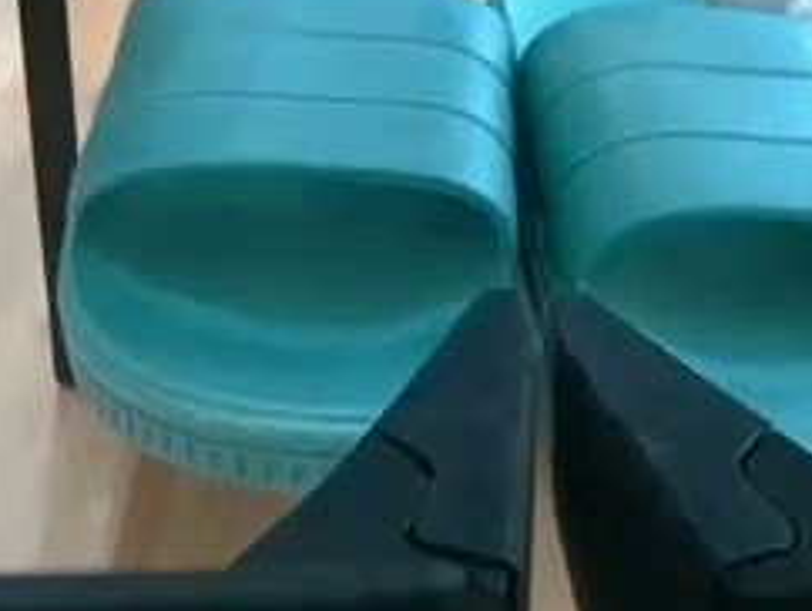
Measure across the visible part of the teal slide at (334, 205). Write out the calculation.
True size ≈ 9.4 cm
Opposite edges: (78, 169), (514, 231)
Size in pixels = √((514 − 78)² + (231 − 169)²) = 440 px
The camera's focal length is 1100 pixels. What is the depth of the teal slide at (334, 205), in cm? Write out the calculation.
Depth = focal length × true size / size in pixels = 1100 × 9.4 / 440 = 23.5 cm
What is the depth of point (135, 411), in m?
0.203
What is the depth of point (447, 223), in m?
0.239
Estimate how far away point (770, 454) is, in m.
0.072
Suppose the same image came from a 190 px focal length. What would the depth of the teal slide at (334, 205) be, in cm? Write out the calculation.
Depth = focal length × true size / size in pixels = 190 × 9.4 / 440 = 4.1 cm
